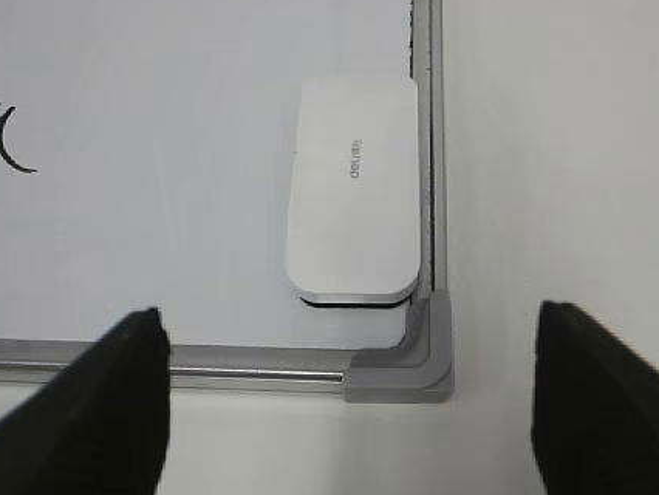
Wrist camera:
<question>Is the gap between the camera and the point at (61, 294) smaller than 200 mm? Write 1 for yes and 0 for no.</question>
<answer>0</answer>
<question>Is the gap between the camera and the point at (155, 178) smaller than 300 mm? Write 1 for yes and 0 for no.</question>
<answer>0</answer>
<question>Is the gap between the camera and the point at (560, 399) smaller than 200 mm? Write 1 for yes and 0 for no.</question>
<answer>1</answer>
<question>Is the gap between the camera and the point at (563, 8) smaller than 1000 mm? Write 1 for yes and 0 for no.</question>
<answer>1</answer>
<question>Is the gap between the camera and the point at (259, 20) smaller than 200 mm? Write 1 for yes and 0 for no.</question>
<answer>0</answer>
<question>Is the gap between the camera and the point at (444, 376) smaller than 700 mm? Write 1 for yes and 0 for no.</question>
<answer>1</answer>
